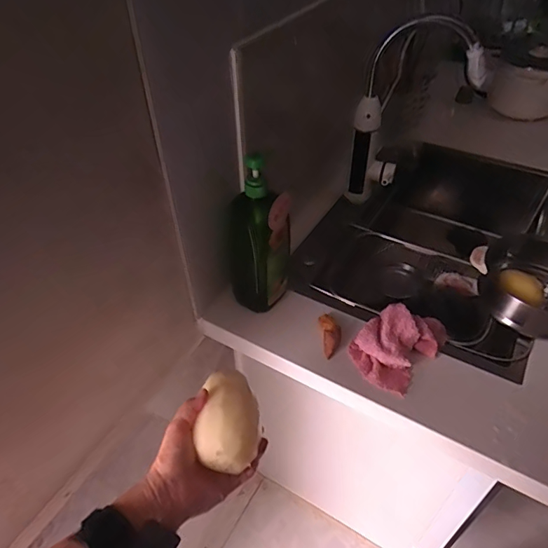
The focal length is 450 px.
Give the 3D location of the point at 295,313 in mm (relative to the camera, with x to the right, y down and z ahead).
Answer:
(37, 69, 786)

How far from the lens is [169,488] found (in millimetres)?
427

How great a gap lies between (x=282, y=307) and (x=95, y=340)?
1.066 feet

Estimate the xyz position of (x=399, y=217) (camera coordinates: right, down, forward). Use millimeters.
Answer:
(355, -159, 1273)

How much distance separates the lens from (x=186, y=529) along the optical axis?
1218mm

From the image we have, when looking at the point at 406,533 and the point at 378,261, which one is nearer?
the point at 378,261

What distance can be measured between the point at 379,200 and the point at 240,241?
444mm

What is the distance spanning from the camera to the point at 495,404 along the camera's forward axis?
0.875m

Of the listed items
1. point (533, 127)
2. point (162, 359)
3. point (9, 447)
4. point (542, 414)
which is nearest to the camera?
point (9, 447)

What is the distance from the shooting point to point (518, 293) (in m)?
0.765

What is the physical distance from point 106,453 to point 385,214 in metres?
0.917

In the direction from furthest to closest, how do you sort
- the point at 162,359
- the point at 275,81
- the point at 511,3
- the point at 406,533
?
1. the point at 511,3
2. the point at 406,533
3. the point at 275,81
4. the point at 162,359

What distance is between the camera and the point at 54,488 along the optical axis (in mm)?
602

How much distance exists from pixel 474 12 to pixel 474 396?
4.810 ft

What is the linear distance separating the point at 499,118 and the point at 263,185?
1046mm

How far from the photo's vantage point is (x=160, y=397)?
0.739m

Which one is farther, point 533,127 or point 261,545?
point 533,127

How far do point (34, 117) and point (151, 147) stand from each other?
19.5cm

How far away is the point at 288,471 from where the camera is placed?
4.160 feet

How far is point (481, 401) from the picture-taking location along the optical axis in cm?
88.5

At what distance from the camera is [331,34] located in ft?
3.270

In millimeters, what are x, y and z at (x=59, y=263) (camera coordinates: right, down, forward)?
(-233, -12, 490)

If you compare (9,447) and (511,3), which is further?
(511,3)
